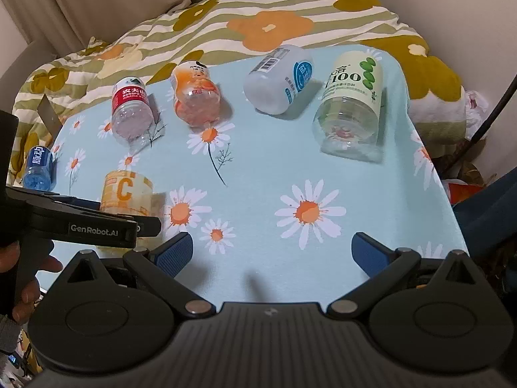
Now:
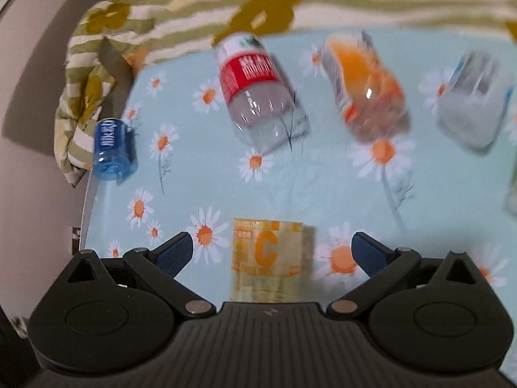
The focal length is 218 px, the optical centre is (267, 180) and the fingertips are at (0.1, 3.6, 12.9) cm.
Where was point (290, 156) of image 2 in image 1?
[150, 151]
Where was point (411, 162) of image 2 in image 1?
[230, 137]
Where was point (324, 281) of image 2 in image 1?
[166, 232]
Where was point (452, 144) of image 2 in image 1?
[265, 118]
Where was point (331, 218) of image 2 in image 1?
[172, 185]
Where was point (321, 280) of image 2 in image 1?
[165, 232]
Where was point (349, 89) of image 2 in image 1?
[176, 94]
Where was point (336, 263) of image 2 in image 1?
[174, 217]
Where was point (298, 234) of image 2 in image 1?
[148, 187]
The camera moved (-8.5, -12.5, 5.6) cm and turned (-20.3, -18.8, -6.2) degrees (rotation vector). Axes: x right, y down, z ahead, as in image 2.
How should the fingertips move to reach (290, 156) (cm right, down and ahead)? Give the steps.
Same point in image 1: (150, 151)
Lens distortion: large, but it mostly cancels out here
Without the rotation = (150, 151) rotated by (20.3, 18.8, 6.2) degrees = (231, 63)
Disparity in y = 63 - 156 = -93 px
Pixels from centre = 63 - 180 = -117 px
Depth = (focal length × move down - pixels from centre × move ahead) / disparity = (218 × (-12.5) - (-117) × 5.6) / (-93) = (-2725 - (-655.2)) / (-93) = -2069.8 / (-93) = 22.3 cm
Right of the camera = (x - centre x) × depth / focal length = (290 - 267) × 22.3 / 218 = 2.4 cm
Down from the camera = (y - centre y) × depth / focal length = (156 - 180) × 22.3 / 218 = -2.5 cm
From the fingertips = (right, down, depth) - fingertips = (2.4, -2.5, 22.3) - (0.1, 3.6, 12.9) = (2.3, -6.1, 9.4) cm
Between the fingers? no
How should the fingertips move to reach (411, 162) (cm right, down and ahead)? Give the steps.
Same point in image 1: (230, 137)
Lens distortion: large, but it mostly cancels out here
Without the rotation = (230, 137) rotated by (20.3, 18.8, 6.2) degrees = (313, 46)
Disparity in y = 46 - 162 = -116 px
Pixels from centre = 46 - 180 = -134 px
Depth = (focal length × move down - pixels from centre × move ahead) / disparity = (218 × (-12.5) - (-134) × 5.6) / (-116) = (-2725 - (-750.4)) / (-116) = -1974.6 / (-116) = 17.0 cm
Right of the camera ≈ 13.5 cm
Down from the camera ≈ -1.6 cm
From the fingertips = (right, down, depth) - fingertips = (13.5, -1.6, 17.0) - (0.1, 3.6, 12.9) = (13.4, -5.2, 4.1) cm
Between the fingers? no
